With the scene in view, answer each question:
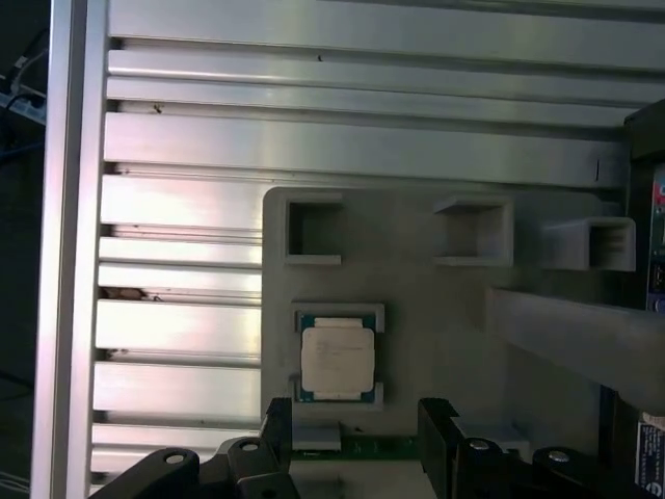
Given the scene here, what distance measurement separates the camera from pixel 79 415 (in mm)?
258

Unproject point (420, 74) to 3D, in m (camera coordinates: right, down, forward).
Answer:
(0.058, -0.117, 0.264)

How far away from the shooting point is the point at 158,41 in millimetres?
260

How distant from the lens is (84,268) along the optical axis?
259mm

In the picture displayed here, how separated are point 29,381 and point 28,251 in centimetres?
33.9

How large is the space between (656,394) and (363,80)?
0.731 ft

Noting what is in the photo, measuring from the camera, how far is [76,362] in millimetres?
258

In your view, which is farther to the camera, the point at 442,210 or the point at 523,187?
the point at 523,187

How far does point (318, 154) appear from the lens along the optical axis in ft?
0.861

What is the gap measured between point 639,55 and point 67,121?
0.373 metres

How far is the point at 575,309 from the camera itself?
170 millimetres

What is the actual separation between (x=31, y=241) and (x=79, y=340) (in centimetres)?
100.6

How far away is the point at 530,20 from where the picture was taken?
265 mm

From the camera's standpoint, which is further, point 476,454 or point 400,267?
point 400,267

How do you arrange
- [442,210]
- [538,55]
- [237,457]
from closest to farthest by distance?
1. [237,457]
2. [442,210]
3. [538,55]

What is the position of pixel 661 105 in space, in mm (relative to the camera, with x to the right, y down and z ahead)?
(186, -84, 229)

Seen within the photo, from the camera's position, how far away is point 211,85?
0.261 metres

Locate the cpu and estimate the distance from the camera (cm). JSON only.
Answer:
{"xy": [337, 358], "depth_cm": 24.2}
